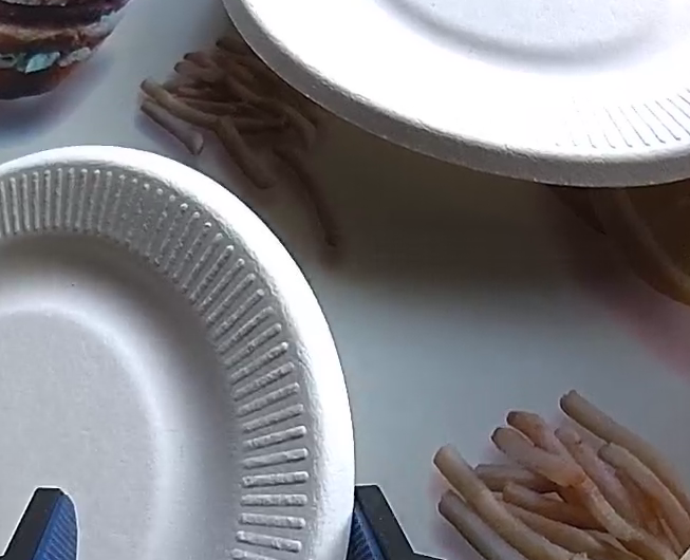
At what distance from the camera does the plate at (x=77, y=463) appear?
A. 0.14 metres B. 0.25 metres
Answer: A.
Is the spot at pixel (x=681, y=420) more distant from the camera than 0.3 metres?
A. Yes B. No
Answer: B.
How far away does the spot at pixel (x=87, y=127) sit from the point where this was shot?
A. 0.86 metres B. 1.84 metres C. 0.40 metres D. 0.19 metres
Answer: D.
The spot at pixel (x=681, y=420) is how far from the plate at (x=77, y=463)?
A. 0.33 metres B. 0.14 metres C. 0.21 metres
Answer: B.
